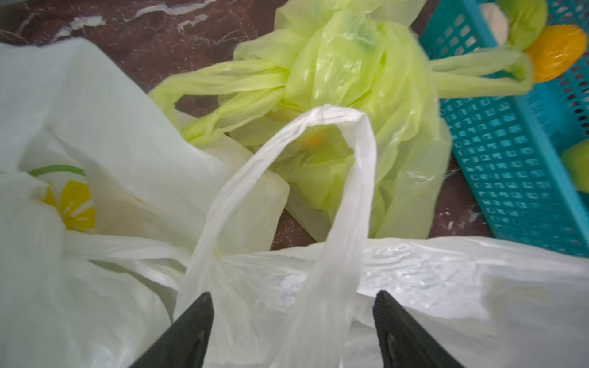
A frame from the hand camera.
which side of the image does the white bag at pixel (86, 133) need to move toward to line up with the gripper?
right
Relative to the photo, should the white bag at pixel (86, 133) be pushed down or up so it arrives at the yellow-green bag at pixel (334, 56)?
up
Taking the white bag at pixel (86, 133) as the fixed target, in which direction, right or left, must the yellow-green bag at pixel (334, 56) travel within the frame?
left
